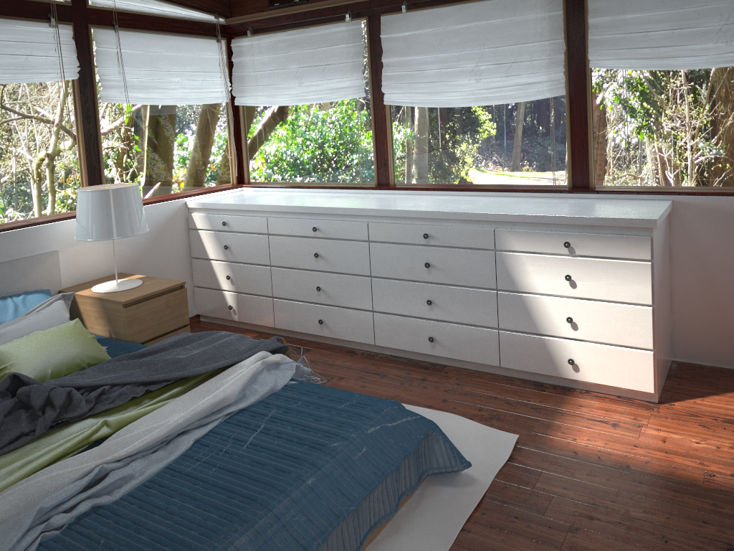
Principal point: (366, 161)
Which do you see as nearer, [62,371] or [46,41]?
[62,371]

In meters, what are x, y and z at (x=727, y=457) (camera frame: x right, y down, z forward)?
(1.42, 1.17, 2.47)

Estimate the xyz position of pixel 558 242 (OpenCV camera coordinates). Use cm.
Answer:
(94, 40, 308)

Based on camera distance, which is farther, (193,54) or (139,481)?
(193,54)

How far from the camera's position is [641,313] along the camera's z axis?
114 inches

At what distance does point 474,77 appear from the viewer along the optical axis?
388 cm

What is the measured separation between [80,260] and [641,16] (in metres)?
3.53

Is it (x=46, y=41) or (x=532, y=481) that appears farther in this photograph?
(x=46, y=41)

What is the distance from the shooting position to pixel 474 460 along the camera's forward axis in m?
2.53

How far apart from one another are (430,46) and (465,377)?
202 cm

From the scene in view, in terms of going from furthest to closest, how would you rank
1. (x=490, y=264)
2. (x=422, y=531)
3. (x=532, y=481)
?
(x=490, y=264) → (x=532, y=481) → (x=422, y=531)

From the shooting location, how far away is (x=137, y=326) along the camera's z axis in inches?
133

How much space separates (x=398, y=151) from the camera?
171 inches

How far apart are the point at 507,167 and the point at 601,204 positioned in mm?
727

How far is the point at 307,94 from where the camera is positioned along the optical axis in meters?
4.60

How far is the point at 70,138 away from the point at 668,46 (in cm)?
352

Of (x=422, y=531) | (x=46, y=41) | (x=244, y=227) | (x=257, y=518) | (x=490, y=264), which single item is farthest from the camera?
(x=244, y=227)

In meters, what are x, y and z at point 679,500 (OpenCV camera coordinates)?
(1.11, 1.20, 2.22)

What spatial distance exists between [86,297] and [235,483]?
1937 millimetres

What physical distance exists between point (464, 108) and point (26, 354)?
9.06 feet

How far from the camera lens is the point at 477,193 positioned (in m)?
3.92

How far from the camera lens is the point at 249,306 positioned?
4.25m

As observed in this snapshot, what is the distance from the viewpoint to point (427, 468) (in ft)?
7.75
